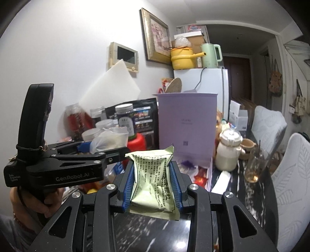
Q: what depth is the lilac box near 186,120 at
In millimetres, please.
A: 421 millimetres.
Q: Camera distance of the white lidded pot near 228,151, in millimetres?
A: 348 millimetres.
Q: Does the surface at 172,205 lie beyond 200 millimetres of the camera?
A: No.
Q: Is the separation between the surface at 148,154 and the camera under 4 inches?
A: No.
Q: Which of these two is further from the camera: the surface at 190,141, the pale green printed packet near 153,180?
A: The surface at 190,141.
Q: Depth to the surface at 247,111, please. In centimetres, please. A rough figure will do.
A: 76 centimetres.
